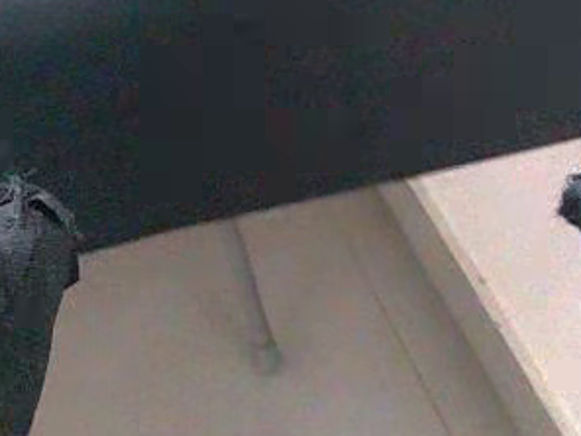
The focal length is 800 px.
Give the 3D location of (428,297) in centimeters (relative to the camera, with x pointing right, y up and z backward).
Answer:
(15.9, -9.0, -95.1)

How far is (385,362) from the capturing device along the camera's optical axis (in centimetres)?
90.0

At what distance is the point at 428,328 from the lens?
36.60 inches

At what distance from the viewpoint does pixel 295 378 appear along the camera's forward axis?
0.876 meters

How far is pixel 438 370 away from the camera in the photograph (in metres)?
0.906

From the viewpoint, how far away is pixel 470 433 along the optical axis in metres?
0.879

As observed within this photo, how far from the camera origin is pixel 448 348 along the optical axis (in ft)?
3.019

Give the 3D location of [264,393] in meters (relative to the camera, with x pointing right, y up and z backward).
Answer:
(-0.028, -0.180, -0.863)

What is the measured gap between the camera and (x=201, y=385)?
0.855m

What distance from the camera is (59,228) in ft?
0.319

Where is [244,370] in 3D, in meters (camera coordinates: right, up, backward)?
(-0.048, -0.158, -0.870)

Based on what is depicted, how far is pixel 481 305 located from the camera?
2.951 feet
